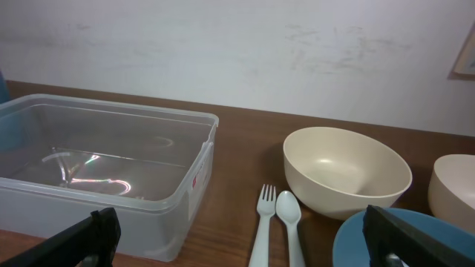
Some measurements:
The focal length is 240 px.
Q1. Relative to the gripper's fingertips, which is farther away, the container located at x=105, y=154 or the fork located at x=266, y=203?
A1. The container

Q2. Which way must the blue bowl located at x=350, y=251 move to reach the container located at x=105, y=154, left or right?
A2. Left

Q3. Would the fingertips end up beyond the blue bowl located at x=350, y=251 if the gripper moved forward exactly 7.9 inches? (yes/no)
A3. Yes

